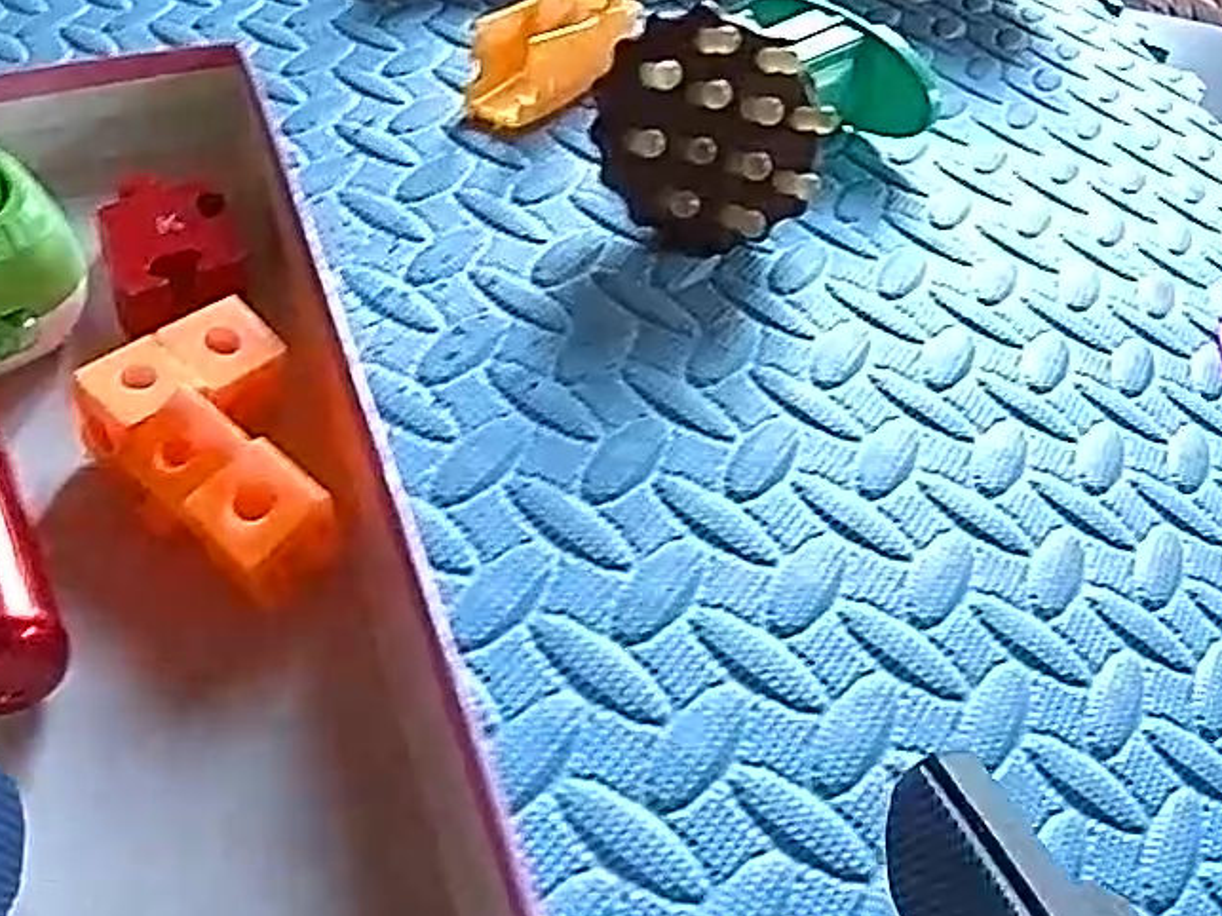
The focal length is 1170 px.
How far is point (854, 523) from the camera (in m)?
0.24
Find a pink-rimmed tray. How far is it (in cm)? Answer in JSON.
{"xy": [208, 907], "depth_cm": 17.1}
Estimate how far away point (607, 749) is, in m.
0.20
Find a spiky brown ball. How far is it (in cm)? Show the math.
Location: (707, 124)
Endpoints: (641, 31), (774, 228)
Size in the image = sqrt((774 - 641)^2 + (228 - 31)^2) = 238 px
Real size: about 6.2 cm
Distance from the camera = focal length * real size / size in the image = 1170 * 6.2 / 238 = 30.5 cm
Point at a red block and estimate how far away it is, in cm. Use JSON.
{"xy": [171, 240], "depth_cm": 26.3}
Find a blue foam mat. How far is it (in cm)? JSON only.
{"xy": [840, 622], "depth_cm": 22.2}
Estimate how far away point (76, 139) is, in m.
0.30
